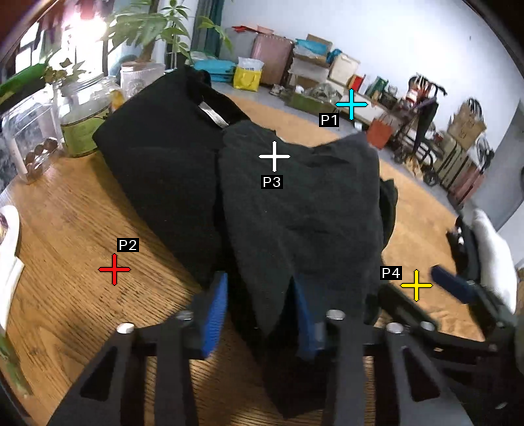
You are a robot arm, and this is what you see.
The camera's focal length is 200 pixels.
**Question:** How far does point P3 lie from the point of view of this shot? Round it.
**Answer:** approx. 0.14 m

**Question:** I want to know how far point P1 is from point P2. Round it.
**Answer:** approx. 2.33 m

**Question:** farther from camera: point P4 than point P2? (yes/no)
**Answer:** yes

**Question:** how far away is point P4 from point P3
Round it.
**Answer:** approx. 0.24 m

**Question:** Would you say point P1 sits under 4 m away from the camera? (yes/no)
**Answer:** yes

